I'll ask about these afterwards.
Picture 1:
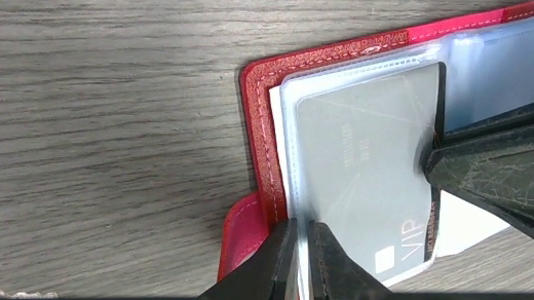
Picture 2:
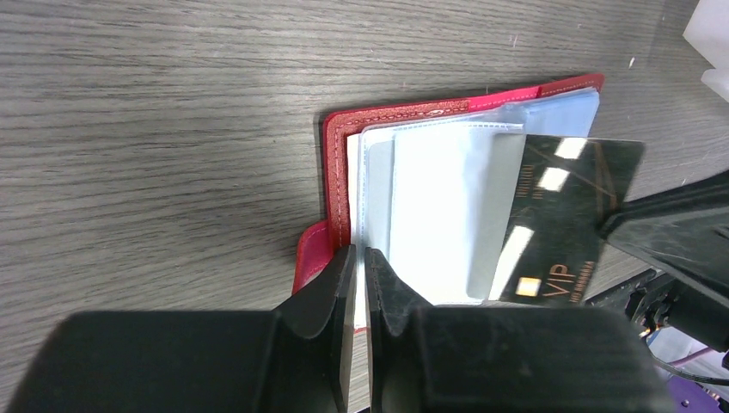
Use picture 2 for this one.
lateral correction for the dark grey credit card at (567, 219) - Right
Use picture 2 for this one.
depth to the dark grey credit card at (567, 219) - 15.3 cm
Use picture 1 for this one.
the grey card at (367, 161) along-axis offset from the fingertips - 1.7 cm
